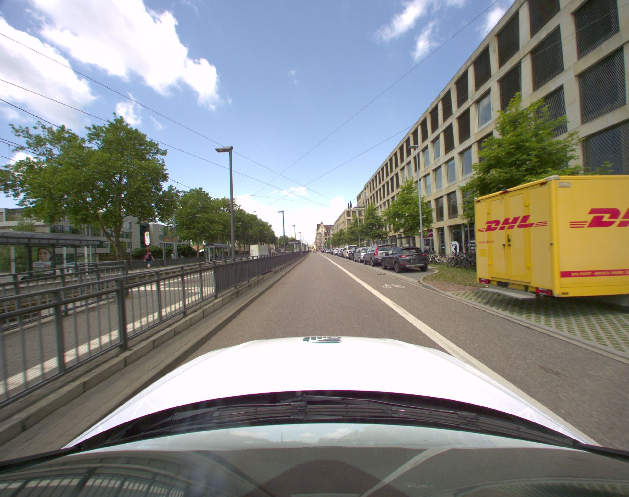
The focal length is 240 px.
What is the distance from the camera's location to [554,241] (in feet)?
15.1

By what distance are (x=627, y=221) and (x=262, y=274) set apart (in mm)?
10846

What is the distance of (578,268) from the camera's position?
4.62 meters

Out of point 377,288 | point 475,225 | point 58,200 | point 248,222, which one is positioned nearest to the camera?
point 475,225

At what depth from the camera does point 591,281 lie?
4602 millimetres

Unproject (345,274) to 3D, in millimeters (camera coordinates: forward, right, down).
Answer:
(13769, 1539, 1568)

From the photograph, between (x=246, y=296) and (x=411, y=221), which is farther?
(x=411, y=221)

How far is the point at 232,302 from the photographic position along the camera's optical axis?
19.6 feet

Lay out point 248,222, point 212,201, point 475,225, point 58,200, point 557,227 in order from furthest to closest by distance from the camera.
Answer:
point 248,222 > point 212,201 > point 58,200 > point 475,225 > point 557,227

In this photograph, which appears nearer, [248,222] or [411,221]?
[411,221]

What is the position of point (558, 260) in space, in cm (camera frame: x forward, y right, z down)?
(458, 467, 25)

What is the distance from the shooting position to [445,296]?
6797mm

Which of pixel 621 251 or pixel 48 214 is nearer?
pixel 621 251

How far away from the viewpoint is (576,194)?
4624 millimetres

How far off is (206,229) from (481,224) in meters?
51.6

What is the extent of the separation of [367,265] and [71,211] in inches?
1274

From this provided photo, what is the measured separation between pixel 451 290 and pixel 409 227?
654 inches

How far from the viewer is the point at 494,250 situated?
5.95m

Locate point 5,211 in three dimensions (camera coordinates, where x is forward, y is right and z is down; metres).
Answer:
(62.31, -82.85, -9.37)

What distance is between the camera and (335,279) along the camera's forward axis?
11.3m

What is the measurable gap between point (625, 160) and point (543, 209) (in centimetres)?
1395

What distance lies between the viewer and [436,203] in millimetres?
30333

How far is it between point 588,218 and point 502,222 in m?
1.38
